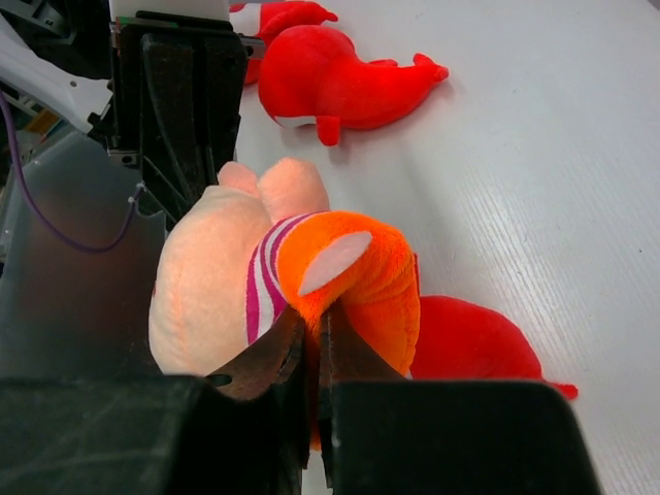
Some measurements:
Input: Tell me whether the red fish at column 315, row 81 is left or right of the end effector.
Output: Left.
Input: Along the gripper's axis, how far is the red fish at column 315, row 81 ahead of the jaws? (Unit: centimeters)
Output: Approx. 33.9 centimeters.
